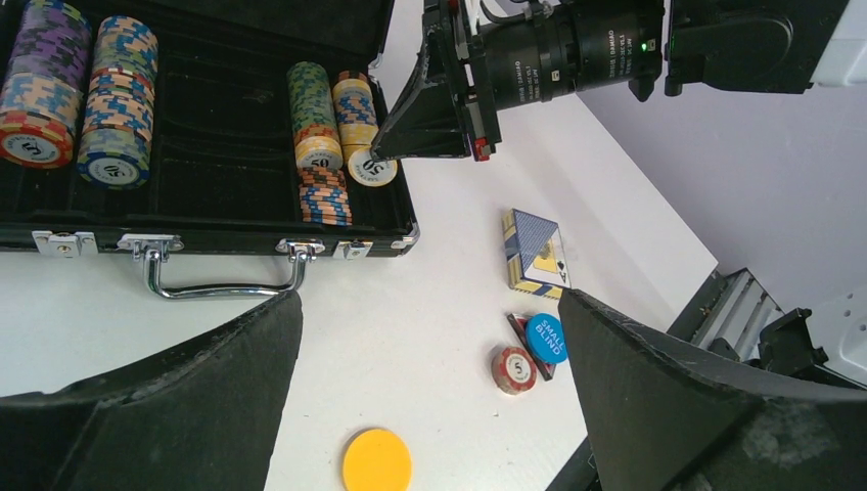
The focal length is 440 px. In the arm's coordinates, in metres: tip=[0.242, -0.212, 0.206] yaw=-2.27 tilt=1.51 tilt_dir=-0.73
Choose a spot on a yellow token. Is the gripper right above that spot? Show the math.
Yellow token: pixel (377, 460)
Spot straight below the gripper: (301, 428)
Offset right in the image ≈ 0.055 m
Offset up in the image ≈ -0.016 m
Image right, in the arm's axes = (cos(yaw), sin(yaw)) = (cos(-2.27), sin(-2.27)) = (-0.644, -0.765)
Image up, in the arm's axes = (-sin(yaw), cos(yaw)) = (0.765, -0.644)
Move = offset right × image right + offset up × image up = 0.055 × (-0.644, -0.765) + (-0.016) × (0.765, -0.644) = (-0.048, -0.032) m
New position = tip + move = (0.242, -0.212) + (-0.048, -0.032) = (0.194, -0.244) m
Length of the move = √((-0.048)² + (-0.032)²) = 0.058 m
Lined up (within 0.02 m)? 0.058 ≥ 0.02, so no
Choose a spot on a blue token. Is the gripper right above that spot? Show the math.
Blue token: pixel (546, 342)
Spot straight below the gripper: (301, 428)
Offset right in the image ≈ 0.211 m
Offset up in the image ≈ 0.096 m
Image right, in the arm's axes = (cos(yaw), sin(yaw)) = (cos(-2.27), sin(-2.27)) = (-0.644, -0.765)
Image up, in the arm's axes = (-sin(yaw), cos(yaw)) = (0.765, -0.644)
Move = offset right × image right + offset up × image up = 0.211 × (-0.644, -0.765) + 0.096 × (0.765, -0.644) = (-0.062, -0.223) m
New position = tip + move = (0.242, -0.212) + (-0.062, -0.223) = (0.180, -0.435) m
Length of the move = √((-0.062)² + (-0.223)²) = 0.231 m
Lined up (within 0.02 m)? 0.231 ≥ 0.02, so no
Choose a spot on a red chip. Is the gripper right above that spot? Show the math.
Red chip: pixel (513, 367)
Spot straight below the gripper: (301, 428)
Offset right in the image ≈ 0.171 m
Offset up in the image ≈ 0.065 m
Image right, in the arm's axes = (cos(yaw), sin(yaw)) = (cos(-2.27), sin(-2.27)) = (-0.644, -0.765)
Image up, in the arm's axes = (-sin(yaw), cos(yaw)) = (0.765, -0.644)
Move = offset right × image right + offset up × image up = 0.171 × (-0.644, -0.765) + 0.065 × (0.765, -0.644) = (-0.060, -0.173) m
New position = tip + move = (0.242, -0.212) + (-0.060, -0.173) = (0.182, -0.385) m
Length of the move = √((-0.060)² + (-0.173)²) = 0.183 m
Lined up (within 0.02 m)? 0.183 ≥ 0.02, so no
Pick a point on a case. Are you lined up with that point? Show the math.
Case: pixel (215, 204)
Spot straight below the gripper: (301, 428)
Offset right in the image ≈ -0.096 m
Offset up in the image ≈ 0.151 m
Image right, in the arm's axes = (cos(yaw), sin(yaw)) = (cos(-2.27), sin(-2.27)) = (-0.644, -0.765)
Image up, in the arm's axes = (-sin(yaw), cos(yaw)) = (0.765, -0.644)
Move = offset right × image right + offset up × image up = -0.096 × (-0.644, -0.765) + 0.151 × (0.765, -0.644) = (0.177, -0.024) m
New position = tip + move = (0.242, -0.212) + (0.177, -0.024) = (0.419, -0.236) m
Length of the move = √(0.177² + (-0.024)²) = 0.179 m
Lined up (within 0.02 m)? 0.179 ≥ 0.02, so no
